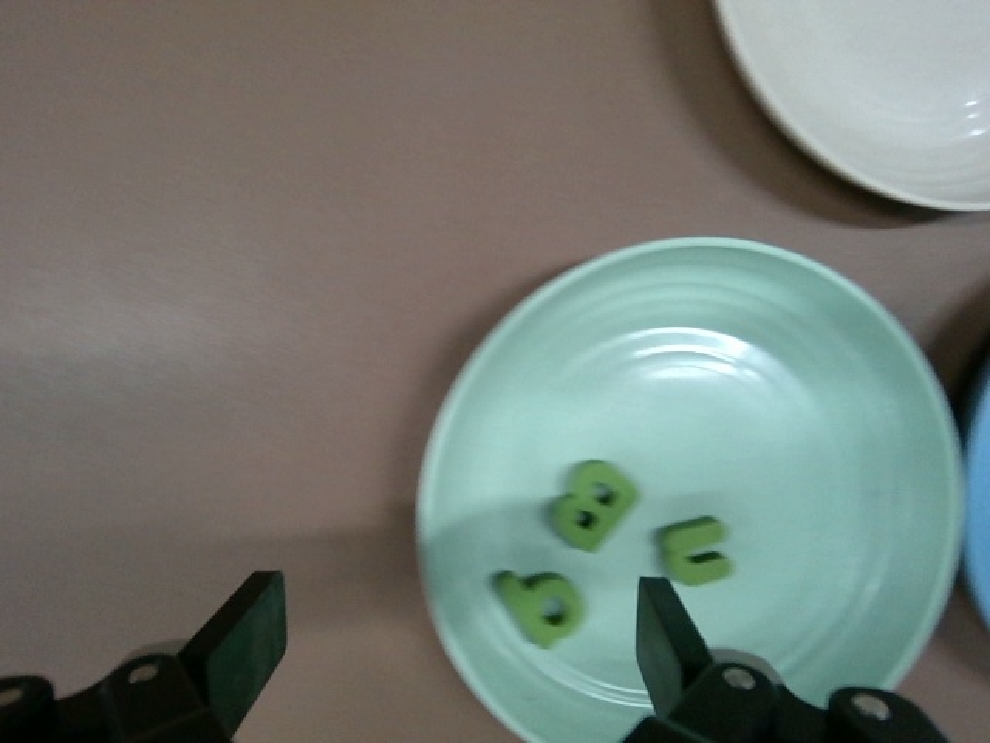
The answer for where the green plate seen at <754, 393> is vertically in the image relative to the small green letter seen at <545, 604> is up.
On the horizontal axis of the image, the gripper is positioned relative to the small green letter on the left.
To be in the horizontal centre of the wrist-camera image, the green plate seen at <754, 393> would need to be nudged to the left.
